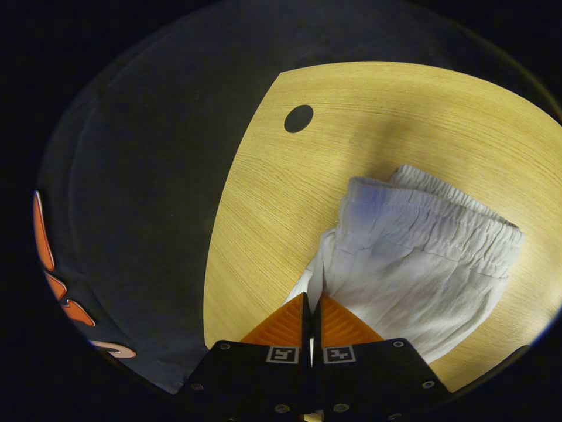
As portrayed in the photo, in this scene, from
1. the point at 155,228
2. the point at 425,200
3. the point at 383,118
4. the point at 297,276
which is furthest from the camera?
the point at 155,228

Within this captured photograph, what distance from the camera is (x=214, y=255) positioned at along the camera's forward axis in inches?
16.28

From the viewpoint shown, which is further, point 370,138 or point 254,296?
point 254,296

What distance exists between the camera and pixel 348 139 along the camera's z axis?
0.659 feet

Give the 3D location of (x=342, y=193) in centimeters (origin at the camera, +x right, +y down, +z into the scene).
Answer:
(6.8, -2.3, 19.9)

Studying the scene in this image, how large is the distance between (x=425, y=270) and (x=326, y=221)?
0.407ft

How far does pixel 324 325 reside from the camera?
8.8cm

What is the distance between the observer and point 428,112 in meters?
0.130

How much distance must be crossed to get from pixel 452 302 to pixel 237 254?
33.6 centimetres

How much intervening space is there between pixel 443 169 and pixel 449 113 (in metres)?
0.082

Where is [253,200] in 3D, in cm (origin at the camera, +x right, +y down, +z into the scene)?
(-4.7, -2.0, 31.5)

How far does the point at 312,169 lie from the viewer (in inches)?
9.24

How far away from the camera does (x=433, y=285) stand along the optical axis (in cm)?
11.0

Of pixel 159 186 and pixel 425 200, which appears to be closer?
pixel 425 200

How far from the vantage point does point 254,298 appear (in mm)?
296

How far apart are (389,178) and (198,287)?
0.533 metres

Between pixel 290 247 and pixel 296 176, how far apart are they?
0.110 m

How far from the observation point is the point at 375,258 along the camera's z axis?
0.487ft

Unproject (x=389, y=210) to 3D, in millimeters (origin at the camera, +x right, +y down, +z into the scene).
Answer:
(93, -1, 143)

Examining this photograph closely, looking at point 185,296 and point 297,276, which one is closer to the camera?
point 297,276

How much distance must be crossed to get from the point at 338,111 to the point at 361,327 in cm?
26.9

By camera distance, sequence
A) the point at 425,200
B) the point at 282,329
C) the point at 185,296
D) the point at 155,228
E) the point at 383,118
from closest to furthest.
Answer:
the point at 282,329, the point at 425,200, the point at 383,118, the point at 155,228, the point at 185,296

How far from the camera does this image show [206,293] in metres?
0.461
